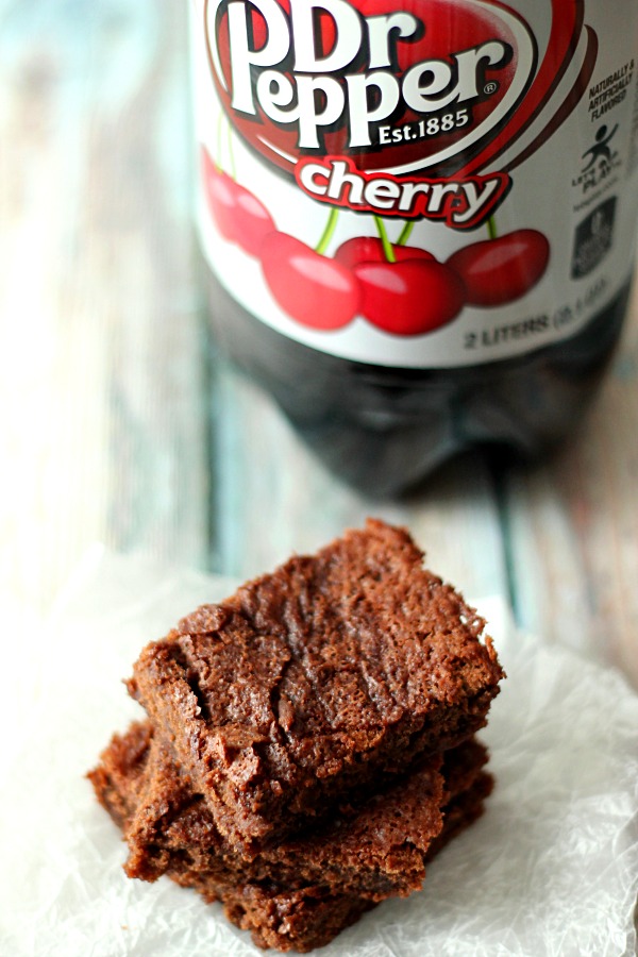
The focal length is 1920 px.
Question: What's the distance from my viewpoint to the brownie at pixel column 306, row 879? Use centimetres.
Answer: ~38.2 centimetres.

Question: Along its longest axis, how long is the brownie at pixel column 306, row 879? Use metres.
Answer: ~0.068 metres.

